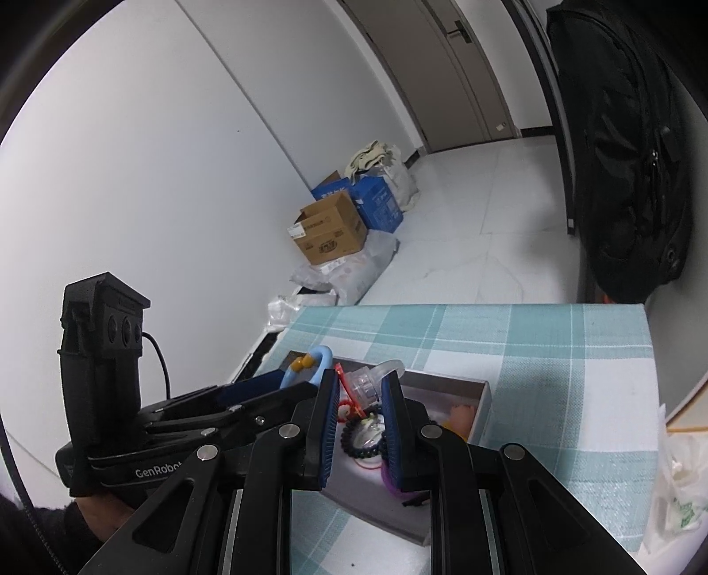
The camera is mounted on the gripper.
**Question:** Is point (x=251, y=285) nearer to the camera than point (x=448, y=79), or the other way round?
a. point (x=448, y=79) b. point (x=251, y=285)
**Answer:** b.

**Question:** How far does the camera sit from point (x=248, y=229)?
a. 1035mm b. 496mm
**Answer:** a.

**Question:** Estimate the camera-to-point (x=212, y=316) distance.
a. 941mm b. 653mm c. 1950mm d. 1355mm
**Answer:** a.

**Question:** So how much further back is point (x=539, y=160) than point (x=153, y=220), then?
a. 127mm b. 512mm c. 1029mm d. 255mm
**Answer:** b.

